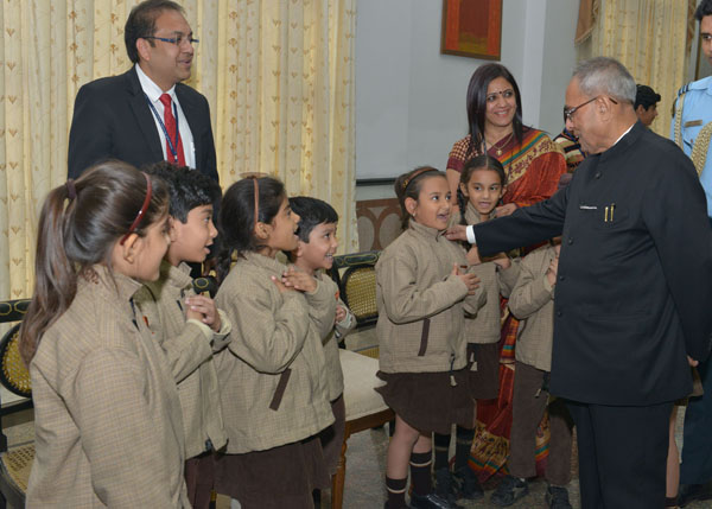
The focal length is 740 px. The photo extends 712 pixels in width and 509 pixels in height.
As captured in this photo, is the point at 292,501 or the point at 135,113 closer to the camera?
the point at 292,501

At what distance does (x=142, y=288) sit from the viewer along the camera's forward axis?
5.95 ft

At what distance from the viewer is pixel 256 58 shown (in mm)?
4391

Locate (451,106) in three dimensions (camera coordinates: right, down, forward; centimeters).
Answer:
(74, -115, 572)

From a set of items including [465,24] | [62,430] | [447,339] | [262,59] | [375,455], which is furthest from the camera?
[465,24]

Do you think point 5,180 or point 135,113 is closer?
point 135,113

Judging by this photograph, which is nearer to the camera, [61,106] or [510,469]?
[510,469]

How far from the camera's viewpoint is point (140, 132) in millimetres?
2598

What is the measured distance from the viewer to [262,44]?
445 cm

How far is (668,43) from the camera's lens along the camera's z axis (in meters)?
7.33

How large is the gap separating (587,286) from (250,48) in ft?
9.58

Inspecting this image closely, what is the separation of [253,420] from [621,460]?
1054mm

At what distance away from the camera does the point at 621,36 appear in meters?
6.86

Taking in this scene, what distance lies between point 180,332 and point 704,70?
7.92 m

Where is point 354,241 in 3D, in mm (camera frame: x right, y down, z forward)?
(-12, -89, 5023)

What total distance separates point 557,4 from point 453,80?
4.80 ft

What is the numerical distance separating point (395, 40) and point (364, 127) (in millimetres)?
664

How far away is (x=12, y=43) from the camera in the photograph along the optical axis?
3416mm

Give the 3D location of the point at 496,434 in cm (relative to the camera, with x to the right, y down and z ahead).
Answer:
(58, 74, 303)

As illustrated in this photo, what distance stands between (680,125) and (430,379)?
55.8 inches

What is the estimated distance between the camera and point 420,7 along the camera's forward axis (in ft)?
17.5

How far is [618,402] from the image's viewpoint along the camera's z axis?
2074mm

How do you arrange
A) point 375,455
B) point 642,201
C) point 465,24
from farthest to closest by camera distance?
point 465,24 > point 375,455 > point 642,201
